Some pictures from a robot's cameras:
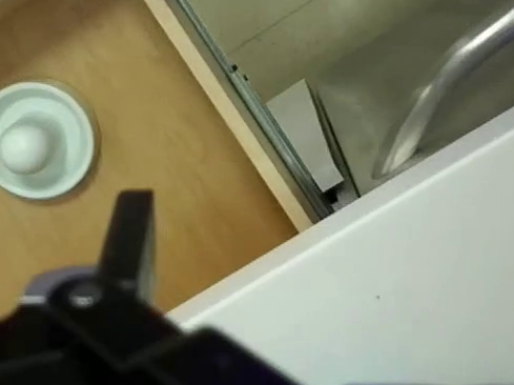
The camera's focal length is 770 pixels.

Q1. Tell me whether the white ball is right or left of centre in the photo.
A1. Left

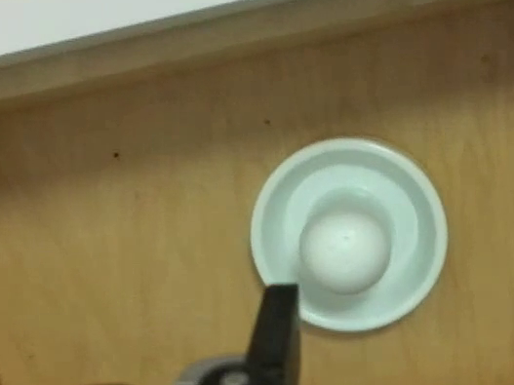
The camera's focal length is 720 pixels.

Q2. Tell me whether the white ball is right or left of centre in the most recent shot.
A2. Right

